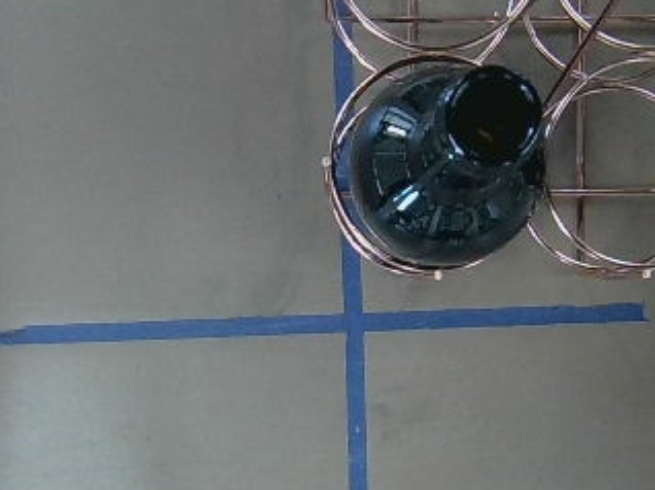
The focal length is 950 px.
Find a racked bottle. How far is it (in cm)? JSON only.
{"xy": [441, 124], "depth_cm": 24.9}
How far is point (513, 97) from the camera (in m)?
0.244
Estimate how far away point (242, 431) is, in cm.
50.9
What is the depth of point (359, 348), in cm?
50.5
